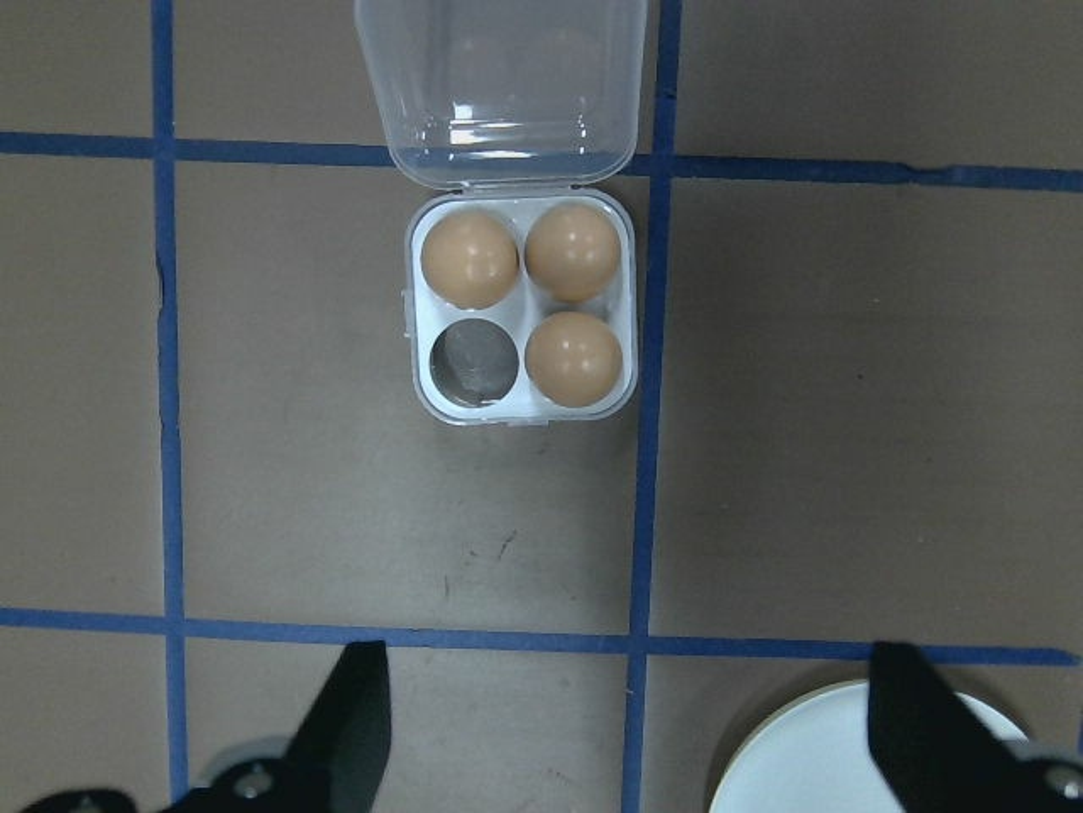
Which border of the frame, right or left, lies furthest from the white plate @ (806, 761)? left
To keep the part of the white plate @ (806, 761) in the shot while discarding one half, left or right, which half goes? left
